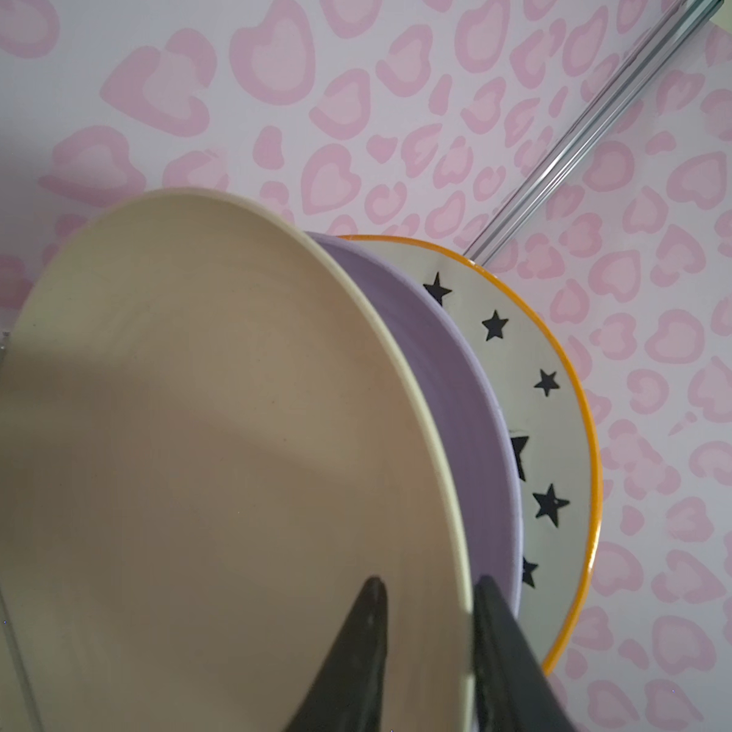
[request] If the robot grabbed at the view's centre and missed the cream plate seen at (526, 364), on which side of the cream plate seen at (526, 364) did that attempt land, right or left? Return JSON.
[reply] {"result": "left"}
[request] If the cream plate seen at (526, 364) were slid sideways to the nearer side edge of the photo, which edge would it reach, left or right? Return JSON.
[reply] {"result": "right"}
